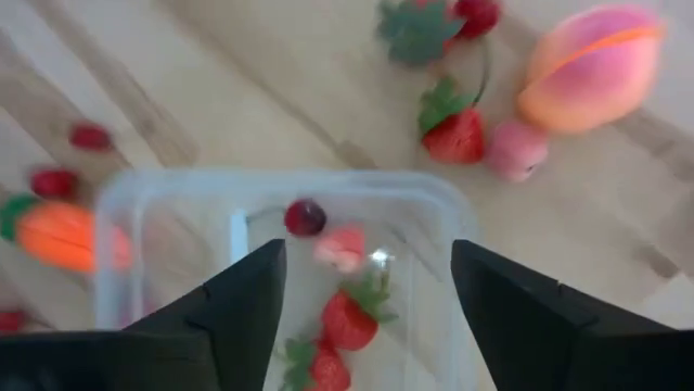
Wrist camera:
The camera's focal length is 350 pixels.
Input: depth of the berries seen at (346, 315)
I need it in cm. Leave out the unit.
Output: 21.1
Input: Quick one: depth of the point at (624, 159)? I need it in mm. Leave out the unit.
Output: 187
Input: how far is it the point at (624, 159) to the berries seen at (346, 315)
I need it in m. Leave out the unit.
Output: 0.177
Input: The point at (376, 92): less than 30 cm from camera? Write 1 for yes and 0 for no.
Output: 1
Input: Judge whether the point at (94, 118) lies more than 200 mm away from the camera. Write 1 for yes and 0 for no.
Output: 1
